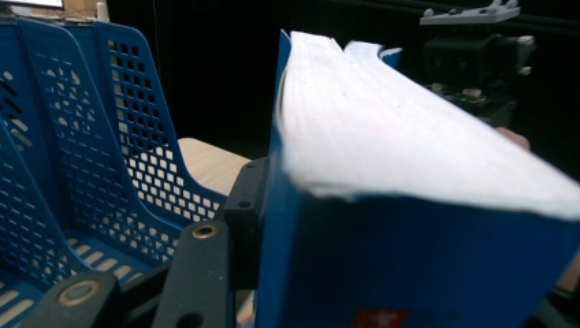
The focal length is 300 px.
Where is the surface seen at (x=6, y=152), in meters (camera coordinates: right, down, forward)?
(-0.232, -0.010, 0.241)

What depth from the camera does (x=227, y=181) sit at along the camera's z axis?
0.585m

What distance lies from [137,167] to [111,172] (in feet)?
0.286

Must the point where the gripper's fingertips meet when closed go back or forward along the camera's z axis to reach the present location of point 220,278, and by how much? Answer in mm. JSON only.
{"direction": "back", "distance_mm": 52}

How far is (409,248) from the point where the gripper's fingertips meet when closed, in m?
0.064

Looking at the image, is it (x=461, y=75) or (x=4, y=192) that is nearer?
(x=461, y=75)

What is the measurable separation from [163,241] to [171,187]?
8.9 centimetres

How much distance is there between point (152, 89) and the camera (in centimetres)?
36.5

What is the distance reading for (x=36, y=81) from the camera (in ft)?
1.063

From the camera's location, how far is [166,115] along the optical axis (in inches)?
14.66

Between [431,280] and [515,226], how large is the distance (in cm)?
1.7

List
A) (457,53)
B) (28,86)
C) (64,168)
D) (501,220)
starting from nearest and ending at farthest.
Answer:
(501,220)
(457,53)
(28,86)
(64,168)

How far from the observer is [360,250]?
2.02 inches

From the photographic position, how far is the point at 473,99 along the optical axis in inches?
8.22

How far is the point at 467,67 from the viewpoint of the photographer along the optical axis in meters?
0.207

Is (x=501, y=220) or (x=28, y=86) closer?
(x=501, y=220)

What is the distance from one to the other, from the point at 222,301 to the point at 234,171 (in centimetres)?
57.6

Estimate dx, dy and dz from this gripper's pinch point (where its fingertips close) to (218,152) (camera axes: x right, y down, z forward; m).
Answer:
(-0.177, -0.035, 0.574)

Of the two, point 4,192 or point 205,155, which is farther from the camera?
point 205,155

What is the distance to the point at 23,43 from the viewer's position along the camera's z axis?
0.307 meters

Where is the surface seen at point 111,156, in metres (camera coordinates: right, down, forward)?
(-0.196, -0.008, 0.324)

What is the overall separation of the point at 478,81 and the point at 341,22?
0.917 metres

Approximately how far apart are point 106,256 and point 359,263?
1.389ft

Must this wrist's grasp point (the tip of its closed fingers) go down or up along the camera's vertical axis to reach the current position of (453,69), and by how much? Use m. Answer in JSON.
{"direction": "up", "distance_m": 0.077}

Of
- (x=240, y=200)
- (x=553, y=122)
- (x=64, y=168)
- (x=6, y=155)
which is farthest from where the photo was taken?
(x=553, y=122)

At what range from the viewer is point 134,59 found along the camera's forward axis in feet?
1.174

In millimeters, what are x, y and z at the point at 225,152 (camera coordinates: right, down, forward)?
(-152, -27, 693)
